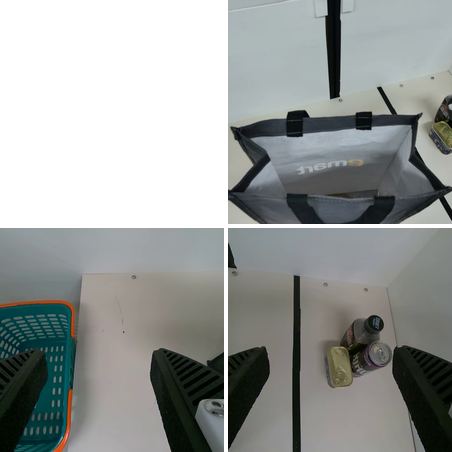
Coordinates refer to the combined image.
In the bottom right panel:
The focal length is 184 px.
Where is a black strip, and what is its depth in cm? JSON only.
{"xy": [296, 368], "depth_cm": 46.5}
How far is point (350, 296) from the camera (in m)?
0.594
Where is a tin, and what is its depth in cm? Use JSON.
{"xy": [338, 367], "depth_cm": 45.1}
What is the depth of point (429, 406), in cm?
6.9
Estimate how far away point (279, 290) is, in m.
0.524
